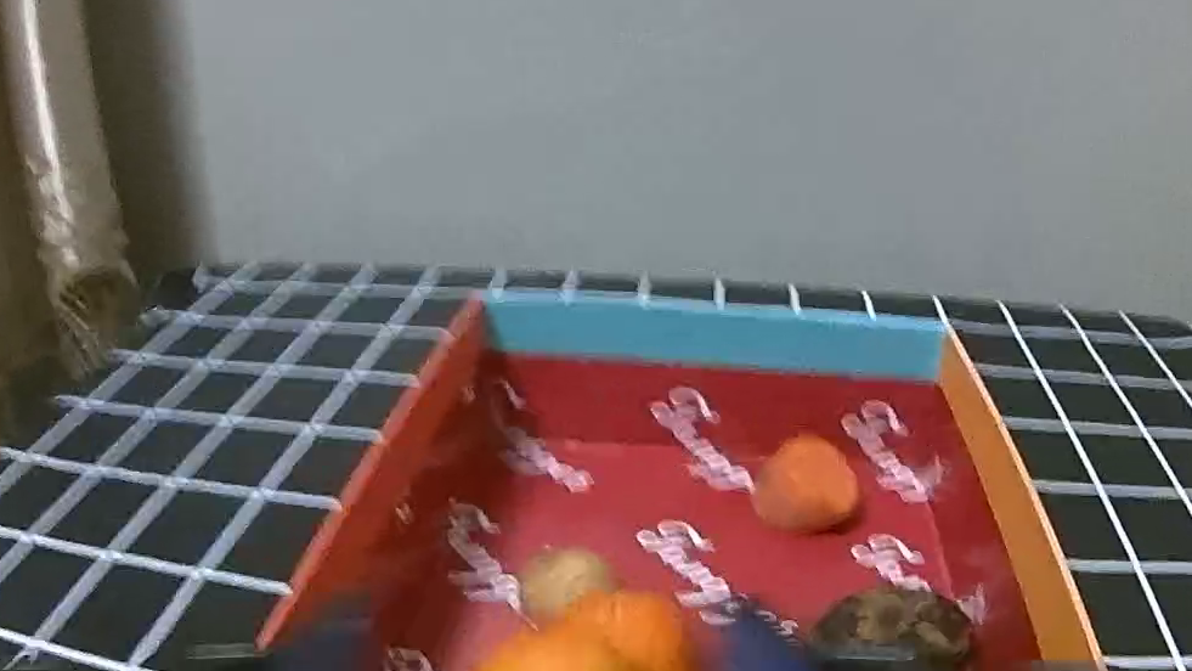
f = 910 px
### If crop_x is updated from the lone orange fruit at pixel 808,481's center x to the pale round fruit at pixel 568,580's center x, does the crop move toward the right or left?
Left.

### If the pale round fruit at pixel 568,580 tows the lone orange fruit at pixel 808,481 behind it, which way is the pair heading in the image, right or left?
Left.

